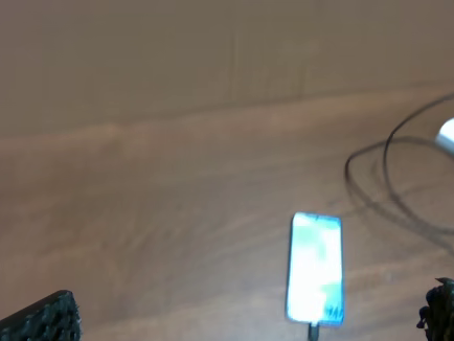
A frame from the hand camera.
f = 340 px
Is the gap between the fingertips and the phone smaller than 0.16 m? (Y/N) N
